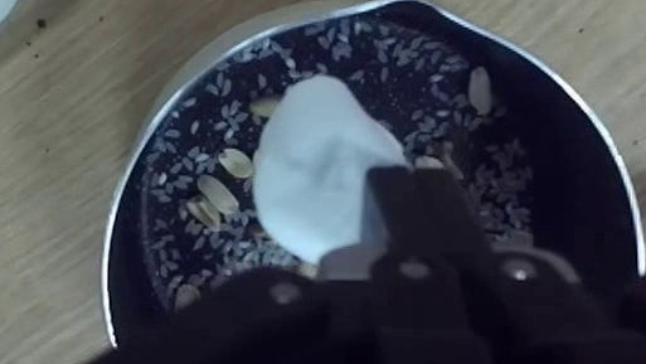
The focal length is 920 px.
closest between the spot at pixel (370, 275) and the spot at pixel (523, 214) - the spot at pixel (370, 275)
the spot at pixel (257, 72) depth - 33.5cm
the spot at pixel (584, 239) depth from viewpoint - 32.2cm
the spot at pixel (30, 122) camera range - 33.6cm
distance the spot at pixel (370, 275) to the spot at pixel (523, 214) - 23.8cm
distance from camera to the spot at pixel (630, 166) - 36.9cm
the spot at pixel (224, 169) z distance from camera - 34.4cm
